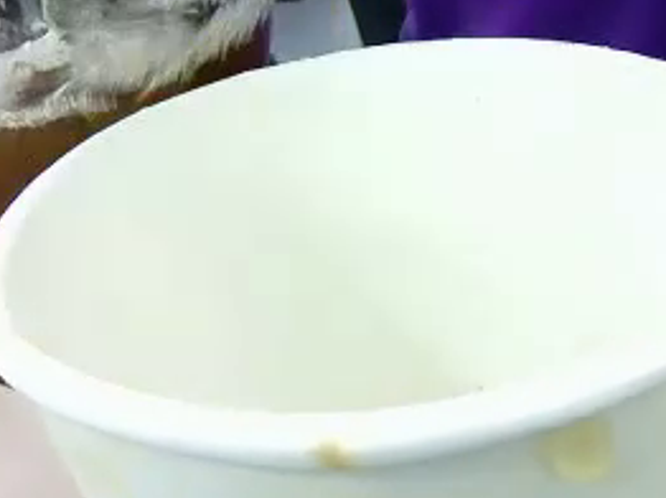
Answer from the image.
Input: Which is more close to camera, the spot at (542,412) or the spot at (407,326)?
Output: the spot at (542,412)
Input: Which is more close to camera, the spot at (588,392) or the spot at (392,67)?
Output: the spot at (588,392)
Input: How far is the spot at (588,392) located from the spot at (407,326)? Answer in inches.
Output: roughly 3.2 inches
